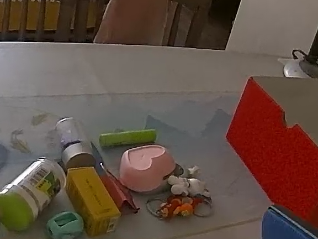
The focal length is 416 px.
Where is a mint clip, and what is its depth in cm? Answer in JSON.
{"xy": [65, 227], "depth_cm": 38.3}
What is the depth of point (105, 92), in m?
0.642
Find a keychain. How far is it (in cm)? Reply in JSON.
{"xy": [179, 200], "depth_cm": 45.3}
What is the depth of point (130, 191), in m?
0.469
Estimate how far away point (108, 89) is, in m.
0.653
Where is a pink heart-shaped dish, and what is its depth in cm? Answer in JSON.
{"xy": [147, 167], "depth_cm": 46.5}
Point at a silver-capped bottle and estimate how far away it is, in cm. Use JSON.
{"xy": [72, 139], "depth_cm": 47.4}
